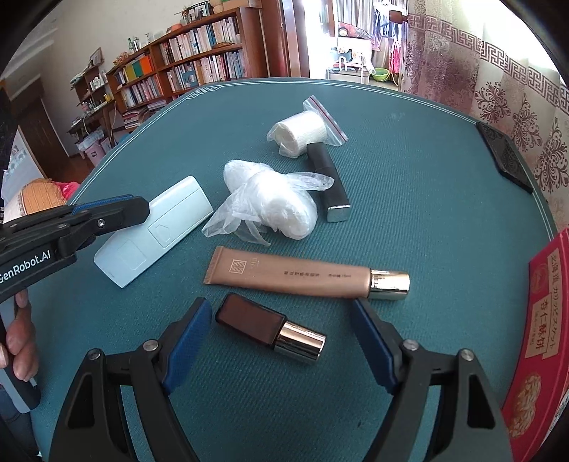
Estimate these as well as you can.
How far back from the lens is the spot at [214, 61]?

Approximately 39.9 inches

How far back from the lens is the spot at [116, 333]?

Approximately 4.9 inches

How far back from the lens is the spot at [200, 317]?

Approximately 3.8 inches

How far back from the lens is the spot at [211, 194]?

Approximately 7.4 inches

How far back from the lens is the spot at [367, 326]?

Approximately 3.5 inches

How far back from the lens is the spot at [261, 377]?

Approximately 4.1 inches

